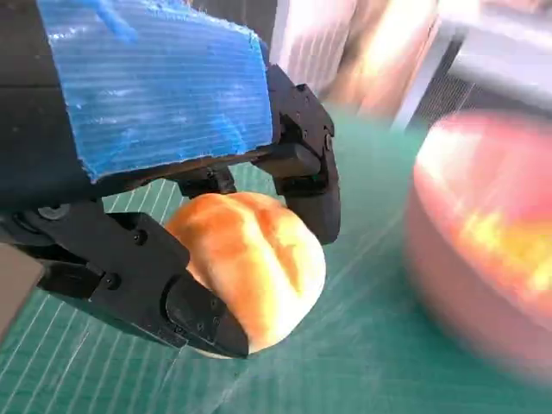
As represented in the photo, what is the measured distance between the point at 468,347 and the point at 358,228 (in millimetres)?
113

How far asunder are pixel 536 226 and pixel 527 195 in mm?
27

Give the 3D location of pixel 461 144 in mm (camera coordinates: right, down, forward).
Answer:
(147, -51, 263)

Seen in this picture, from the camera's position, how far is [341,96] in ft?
5.928

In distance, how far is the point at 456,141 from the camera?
25.8cm

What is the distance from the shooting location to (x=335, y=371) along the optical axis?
0.197 m

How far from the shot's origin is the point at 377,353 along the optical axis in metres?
0.209

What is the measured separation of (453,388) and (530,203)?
17.7 centimetres

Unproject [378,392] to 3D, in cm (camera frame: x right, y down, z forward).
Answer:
(5.9, 10.6, 19.3)

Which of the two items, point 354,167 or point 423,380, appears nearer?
point 423,380

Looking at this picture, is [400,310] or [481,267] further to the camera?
[400,310]

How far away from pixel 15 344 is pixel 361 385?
7.43 inches

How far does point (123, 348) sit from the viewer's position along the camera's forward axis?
0.182 meters

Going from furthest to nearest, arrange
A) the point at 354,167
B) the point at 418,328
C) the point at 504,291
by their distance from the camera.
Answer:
the point at 354,167 > the point at 418,328 > the point at 504,291

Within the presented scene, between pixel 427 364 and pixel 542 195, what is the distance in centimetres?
18.2

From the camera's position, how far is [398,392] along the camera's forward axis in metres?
0.196

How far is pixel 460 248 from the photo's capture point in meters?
0.176

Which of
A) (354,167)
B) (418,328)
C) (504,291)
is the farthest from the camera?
(354,167)

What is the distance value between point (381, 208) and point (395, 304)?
0.097 meters

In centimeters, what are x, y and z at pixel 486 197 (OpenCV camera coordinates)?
(18.4, -1.0, 29.1)

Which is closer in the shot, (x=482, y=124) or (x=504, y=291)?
(x=504, y=291)

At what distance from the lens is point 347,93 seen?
1807 mm

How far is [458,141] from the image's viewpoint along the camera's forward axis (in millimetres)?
260
